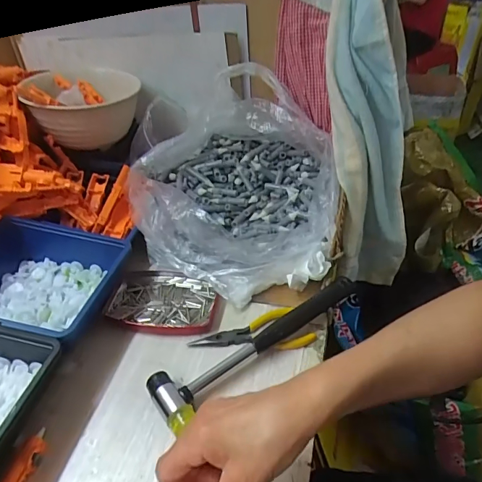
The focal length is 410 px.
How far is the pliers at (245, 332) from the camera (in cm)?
41.2
